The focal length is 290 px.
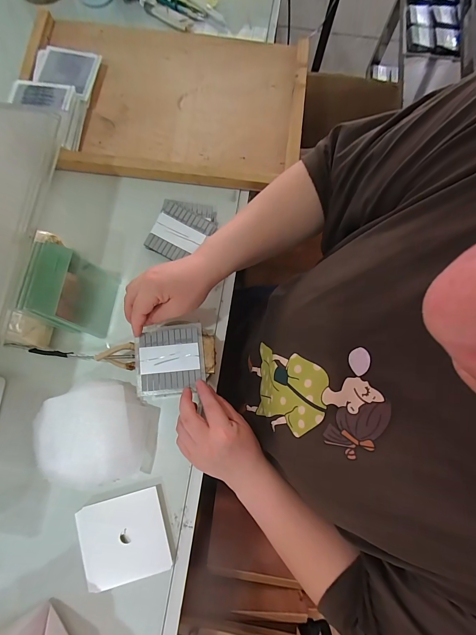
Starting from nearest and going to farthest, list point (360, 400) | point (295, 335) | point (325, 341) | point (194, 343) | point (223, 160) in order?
point (360, 400) < point (325, 341) < point (295, 335) < point (194, 343) < point (223, 160)

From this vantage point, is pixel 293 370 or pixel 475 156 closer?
pixel 475 156

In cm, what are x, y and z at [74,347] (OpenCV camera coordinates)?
(-24.3, 5.1, 42.0)

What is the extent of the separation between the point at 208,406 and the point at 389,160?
30.0 centimetres

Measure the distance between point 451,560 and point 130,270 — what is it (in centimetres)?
47.2

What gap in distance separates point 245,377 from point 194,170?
0.336 metres

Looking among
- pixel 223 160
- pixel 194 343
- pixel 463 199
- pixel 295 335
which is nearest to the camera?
pixel 463 199

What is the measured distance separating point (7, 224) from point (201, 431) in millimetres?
346

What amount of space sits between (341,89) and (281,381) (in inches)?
40.72

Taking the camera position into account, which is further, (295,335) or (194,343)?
(194,343)

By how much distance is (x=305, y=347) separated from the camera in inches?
12.00

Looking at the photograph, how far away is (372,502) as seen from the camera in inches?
8.52

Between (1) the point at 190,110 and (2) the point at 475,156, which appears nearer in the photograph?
(2) the point at 475,156

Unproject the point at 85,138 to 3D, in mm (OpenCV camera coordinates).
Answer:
(-264, -293, 543)

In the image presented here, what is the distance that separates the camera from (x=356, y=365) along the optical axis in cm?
26.1

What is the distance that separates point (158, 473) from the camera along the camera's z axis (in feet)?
1.205

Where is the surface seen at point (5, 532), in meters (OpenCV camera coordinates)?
(-0.310, 0.289, 0.333)

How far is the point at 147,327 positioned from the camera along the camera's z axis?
0.389 metres

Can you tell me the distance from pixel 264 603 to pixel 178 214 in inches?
30.63

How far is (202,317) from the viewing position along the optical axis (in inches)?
17.48

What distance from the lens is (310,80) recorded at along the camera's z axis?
0.990 metres

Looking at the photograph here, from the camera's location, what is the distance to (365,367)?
0.255 meters

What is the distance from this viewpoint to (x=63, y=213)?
533 mm
